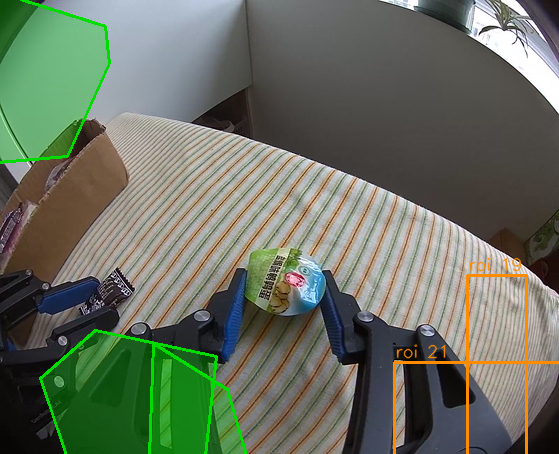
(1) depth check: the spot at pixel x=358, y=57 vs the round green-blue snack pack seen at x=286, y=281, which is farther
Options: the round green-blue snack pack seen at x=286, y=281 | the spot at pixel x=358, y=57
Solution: the spot at pixel x=358, y=57
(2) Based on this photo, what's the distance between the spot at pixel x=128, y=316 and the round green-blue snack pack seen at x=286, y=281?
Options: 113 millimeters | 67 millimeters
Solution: 113 millimeters
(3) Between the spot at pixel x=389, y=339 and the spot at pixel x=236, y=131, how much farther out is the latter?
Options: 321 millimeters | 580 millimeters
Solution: 580 millimeters
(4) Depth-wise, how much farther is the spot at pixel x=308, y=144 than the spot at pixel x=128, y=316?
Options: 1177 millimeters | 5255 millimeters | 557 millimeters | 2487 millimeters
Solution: 557 millimeters
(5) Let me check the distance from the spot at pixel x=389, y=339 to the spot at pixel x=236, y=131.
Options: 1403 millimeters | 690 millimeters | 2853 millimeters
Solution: 690 millimeters
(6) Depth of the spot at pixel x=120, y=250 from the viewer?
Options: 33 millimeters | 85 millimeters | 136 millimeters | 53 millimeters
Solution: 136 millimeters
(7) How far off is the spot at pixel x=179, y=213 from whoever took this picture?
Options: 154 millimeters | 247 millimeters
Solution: 154 millimeters
